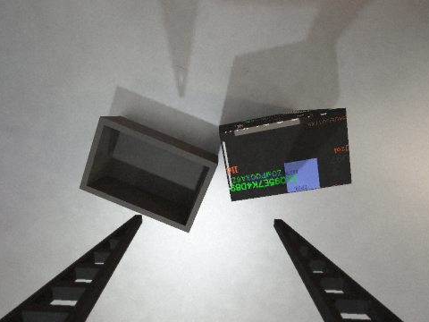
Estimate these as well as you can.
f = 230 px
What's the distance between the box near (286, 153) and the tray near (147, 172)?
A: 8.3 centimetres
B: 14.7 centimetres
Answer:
B
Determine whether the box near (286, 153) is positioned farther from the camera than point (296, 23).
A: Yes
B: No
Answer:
B
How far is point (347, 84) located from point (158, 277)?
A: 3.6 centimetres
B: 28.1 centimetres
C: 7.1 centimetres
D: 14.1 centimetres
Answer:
B
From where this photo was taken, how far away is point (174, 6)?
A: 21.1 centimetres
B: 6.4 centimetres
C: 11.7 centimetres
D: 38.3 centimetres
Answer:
A
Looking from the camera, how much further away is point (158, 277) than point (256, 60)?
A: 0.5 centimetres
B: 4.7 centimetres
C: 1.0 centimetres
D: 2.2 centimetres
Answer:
B
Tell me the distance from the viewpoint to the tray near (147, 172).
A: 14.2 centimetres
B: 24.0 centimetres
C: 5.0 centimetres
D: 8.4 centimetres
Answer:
B
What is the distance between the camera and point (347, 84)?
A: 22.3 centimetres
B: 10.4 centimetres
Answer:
A
